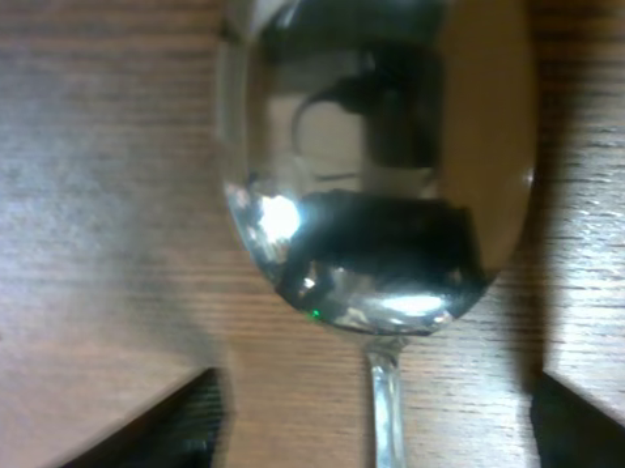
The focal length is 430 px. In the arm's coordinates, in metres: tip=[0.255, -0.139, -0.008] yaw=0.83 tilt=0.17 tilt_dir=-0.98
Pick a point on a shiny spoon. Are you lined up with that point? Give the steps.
Shiny spoon: at (377, 97)
Where the gripper would land: (371, 376)
Gap right in the picture ≈ 0.002 m
Gap up in the picture ≈ 0.066 m
Picture right, in the arm's axes = (cos(yaw), sin(yaw)) = (cos(0.83), sin(0.83)) = (0.675, 0.738)
Picture up, in the arm's axes = (-sin(yaw), cos(yaw)) = (-0.738, 0.675)
Move = gap right × picture right + gap up × picture up = 0.002 × (0.675, 0.738) + 0.066 × (-0.738, 0.675) = (-0.047, 0.046) m
New position = tip + move = (0.255, -0.139) + (-0.047, 0.046) = (0.208, -0.093) m
Length of the move = √((-0.047)² + 0.046²) = 0.066 m
Lined up (within 0.02 m)? 0.066 ≥ 0.02, so no
